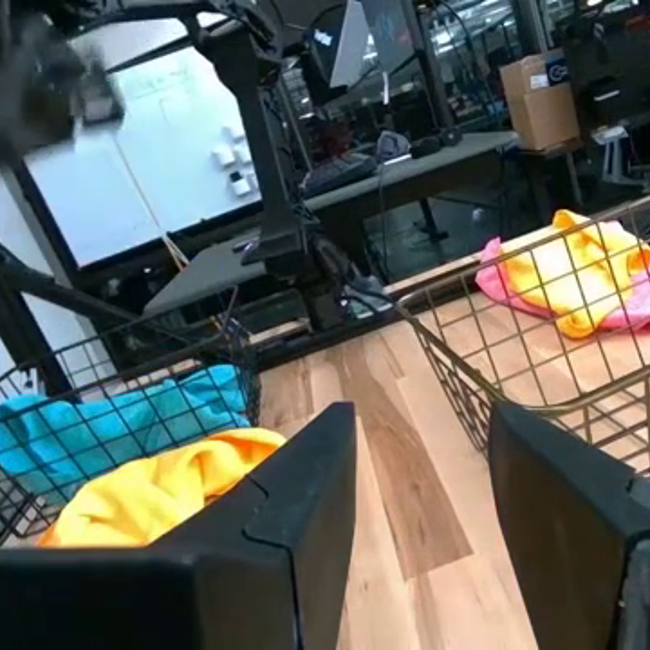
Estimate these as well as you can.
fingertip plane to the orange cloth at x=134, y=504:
28.7 cm
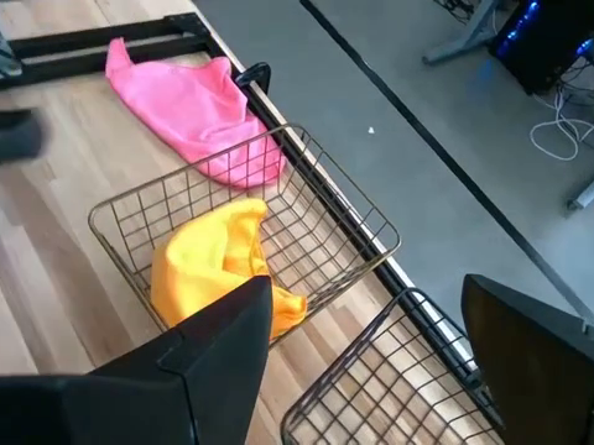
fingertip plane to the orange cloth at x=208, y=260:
29.5 cm
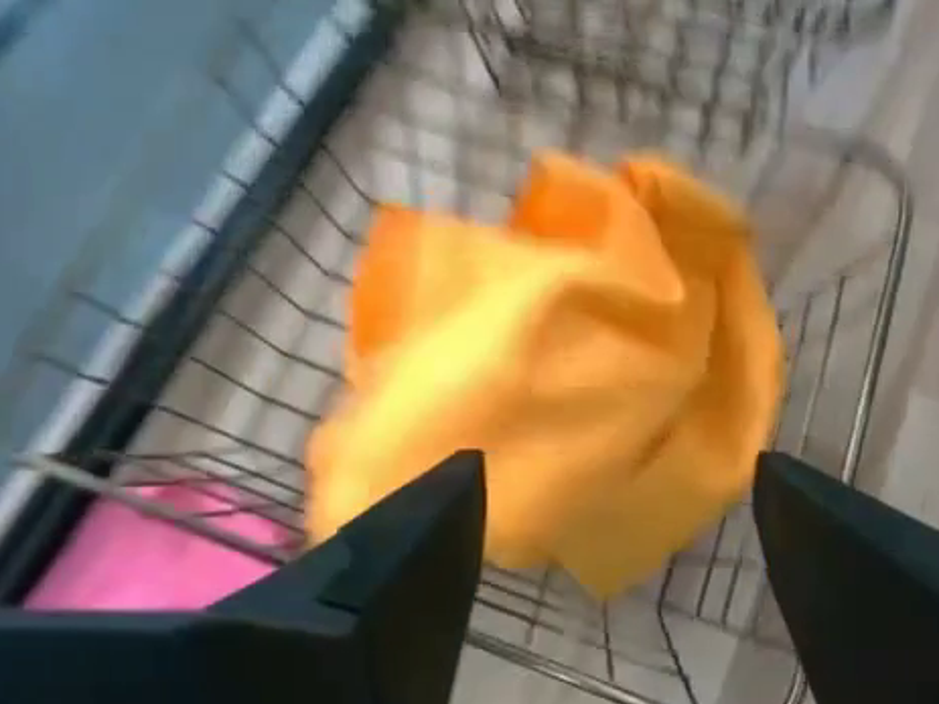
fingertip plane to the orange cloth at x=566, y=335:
12.5 cm
